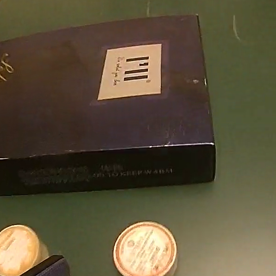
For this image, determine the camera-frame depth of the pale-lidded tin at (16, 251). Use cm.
22.2cm
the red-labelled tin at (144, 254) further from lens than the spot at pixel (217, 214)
no
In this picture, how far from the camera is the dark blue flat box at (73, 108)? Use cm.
26.3cm
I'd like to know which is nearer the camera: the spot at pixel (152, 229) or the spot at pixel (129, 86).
the spot at pixel (152, 229)
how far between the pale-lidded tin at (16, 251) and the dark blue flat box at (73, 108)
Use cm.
11.4cm
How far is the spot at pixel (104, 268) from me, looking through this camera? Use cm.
22.9cm
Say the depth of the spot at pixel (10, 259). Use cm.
21.9cm
